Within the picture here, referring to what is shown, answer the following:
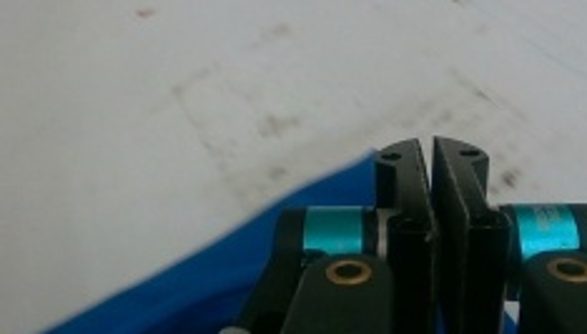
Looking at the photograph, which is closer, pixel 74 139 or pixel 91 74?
pixel 74 139

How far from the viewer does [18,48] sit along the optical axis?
0.412 m

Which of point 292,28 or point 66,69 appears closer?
point 292,28

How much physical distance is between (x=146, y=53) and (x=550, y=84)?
240 millimetres

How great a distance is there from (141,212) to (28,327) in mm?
68

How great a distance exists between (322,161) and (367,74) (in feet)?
0.188

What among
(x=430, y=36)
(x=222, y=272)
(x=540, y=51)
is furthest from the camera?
(x=430, y=36)

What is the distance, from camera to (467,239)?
82 mm

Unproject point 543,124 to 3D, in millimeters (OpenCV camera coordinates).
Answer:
(107, -19, 222)

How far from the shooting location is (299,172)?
253mm

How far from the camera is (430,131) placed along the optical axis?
0.791 ft

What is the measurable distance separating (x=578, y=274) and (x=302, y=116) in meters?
0.212

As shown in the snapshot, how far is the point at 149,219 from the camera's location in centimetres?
26.7

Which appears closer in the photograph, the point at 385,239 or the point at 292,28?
the point at 385,239

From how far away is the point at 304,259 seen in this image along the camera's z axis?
89mm

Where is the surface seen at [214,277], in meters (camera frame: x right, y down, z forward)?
(-0.030, 0.044, 0.219)

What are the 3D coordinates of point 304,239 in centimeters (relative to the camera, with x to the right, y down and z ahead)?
(0.2, 1.2, 9.2)

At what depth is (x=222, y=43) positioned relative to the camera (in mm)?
335

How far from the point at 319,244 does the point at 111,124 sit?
10.12 inches

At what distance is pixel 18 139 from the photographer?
34.3cm

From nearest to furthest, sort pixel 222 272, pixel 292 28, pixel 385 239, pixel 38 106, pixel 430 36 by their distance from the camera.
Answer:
pixel 385 239 < pixel 222 272 < pixel 430 36 < pixel 292 28 < pixel 38 106

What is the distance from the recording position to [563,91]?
22.9 centimetres

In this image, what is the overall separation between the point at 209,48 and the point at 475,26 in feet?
0.509
